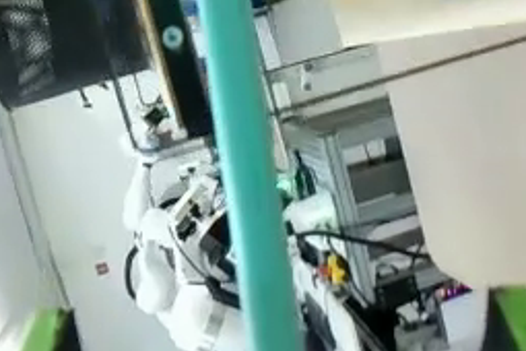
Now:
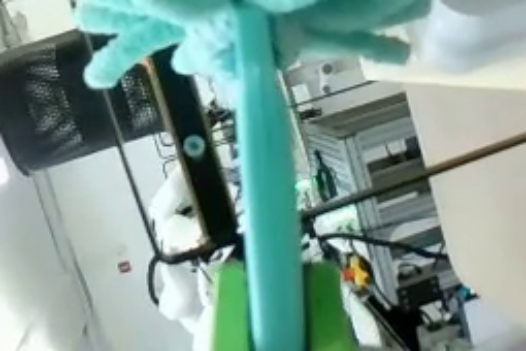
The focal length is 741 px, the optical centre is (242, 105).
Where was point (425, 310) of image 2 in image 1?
[402, 311]
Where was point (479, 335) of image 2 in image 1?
[455, 335]
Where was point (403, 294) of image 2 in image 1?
[380, 292]
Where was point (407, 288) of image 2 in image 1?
[384, 286]
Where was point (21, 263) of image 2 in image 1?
out of view
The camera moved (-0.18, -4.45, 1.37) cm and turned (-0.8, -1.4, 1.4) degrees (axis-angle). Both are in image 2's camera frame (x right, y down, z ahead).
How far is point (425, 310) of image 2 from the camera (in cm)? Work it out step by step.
Match in image 1: (402, 311)
Lens distortion: too large to triangulate
Estimated depth: about 260.7 cm
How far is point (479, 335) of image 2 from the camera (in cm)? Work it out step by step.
Match in image 1: (455, 335)
Lens distortion: too large to triangulate
Estimated depth: about 251.9 cm
